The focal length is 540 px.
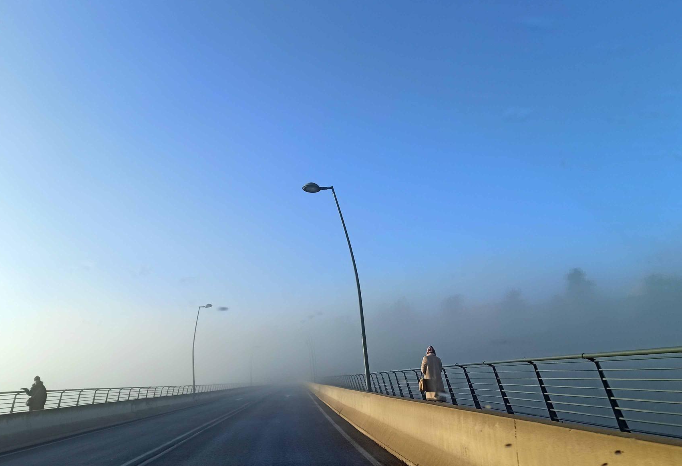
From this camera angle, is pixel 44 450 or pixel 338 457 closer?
pixel 338 457

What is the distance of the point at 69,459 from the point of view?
12636 mm

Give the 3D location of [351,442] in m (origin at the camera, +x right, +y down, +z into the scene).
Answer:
(0.25, 5.18, 13.54)

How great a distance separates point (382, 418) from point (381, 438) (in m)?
0.85

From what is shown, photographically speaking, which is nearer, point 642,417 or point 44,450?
point 642,417

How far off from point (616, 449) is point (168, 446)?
12.5m

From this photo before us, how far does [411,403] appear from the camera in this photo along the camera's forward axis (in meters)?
10.8

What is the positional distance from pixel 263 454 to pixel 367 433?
425cm

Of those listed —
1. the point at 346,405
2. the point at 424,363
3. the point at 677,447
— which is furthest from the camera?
the point at 346,405

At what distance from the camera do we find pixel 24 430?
1767 cm

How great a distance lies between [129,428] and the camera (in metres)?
22.4

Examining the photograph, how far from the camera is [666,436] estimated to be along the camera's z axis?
15.3 feet

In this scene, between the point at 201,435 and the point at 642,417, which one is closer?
the point at 642,417

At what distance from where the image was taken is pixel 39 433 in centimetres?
1863

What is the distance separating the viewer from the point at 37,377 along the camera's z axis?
66.2 feet

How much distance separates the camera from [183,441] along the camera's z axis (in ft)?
50.1

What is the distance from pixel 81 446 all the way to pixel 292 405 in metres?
20.3

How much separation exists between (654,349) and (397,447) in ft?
24.7

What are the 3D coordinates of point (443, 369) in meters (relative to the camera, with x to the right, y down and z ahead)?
(2.43, 3.27, 13.01)

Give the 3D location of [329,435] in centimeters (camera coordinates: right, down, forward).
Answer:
(-32, 567, 1532)

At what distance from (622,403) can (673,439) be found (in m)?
2.62

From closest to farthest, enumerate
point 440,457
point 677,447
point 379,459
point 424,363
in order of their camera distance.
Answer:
point 677,447, point 440,457, point 379,459, point 424,363

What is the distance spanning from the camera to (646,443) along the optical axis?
410 centimetres
